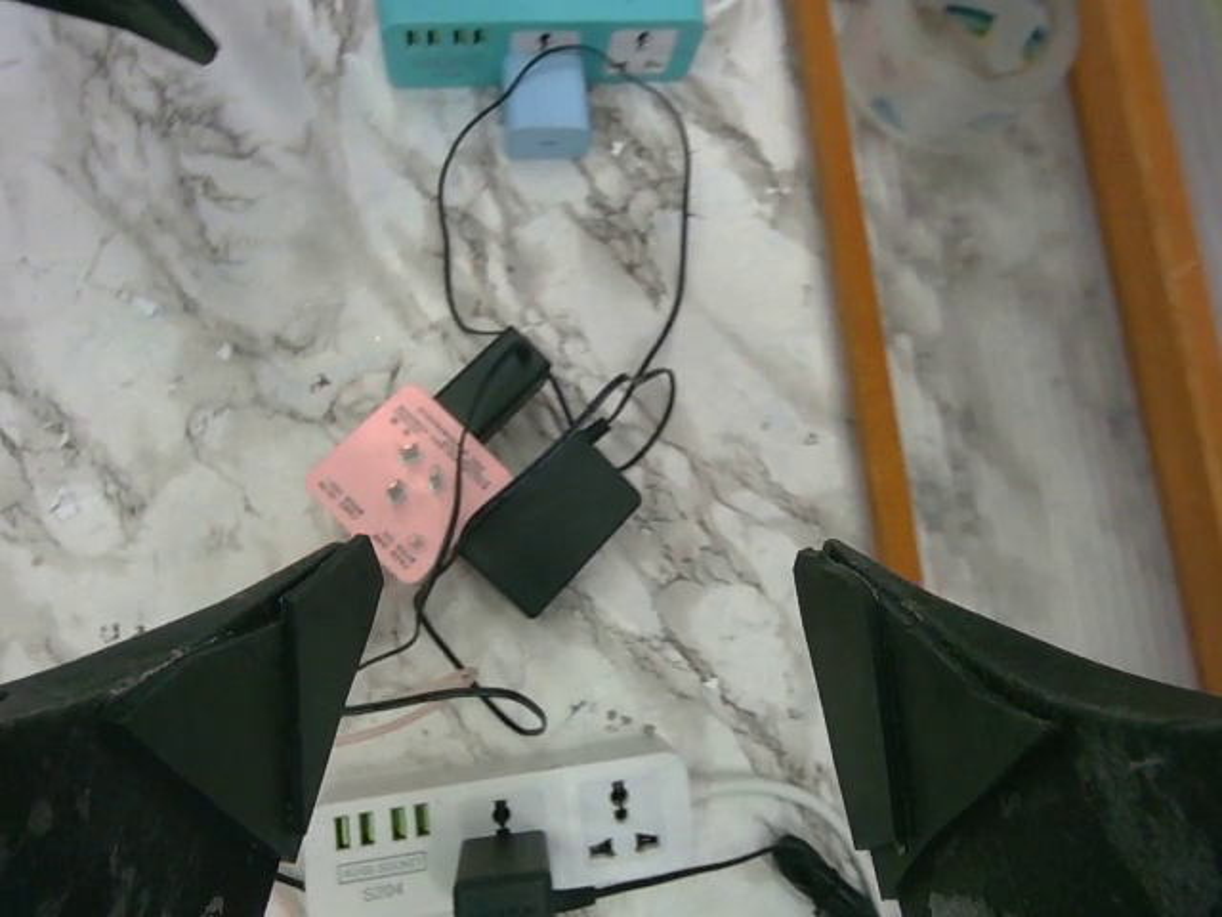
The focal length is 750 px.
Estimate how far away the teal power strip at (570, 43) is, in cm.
37.1
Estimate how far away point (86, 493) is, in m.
0.33
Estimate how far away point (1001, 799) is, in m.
0.07
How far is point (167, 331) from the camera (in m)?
0.34
